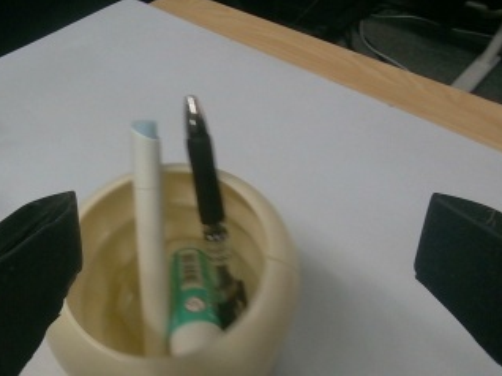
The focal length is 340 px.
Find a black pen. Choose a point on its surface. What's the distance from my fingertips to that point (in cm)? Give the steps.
Where the fingertips would meet: pixel (239, 206), depth ≈ 11.2 cm
Black pen: pixel (232, 300), depth ≈ 15.3 cm
Ahead = object depth - fingertip depth = 15.3 - 11.2 = 4.1 cm
Right of the fingertips ≈ 0.0 cm
Down from the fingertips ≈ 4.5 cm
Distance = sqrt(ahead^2 + right^2 + down^2) = sqrt(4.1^2 + 0.0^2 + 4.5^2) = 6.1 cm
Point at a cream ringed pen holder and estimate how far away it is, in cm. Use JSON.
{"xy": [267, 267], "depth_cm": 12.4}
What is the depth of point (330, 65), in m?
0.40
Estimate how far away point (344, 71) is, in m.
0.40
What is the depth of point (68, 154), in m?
0.31
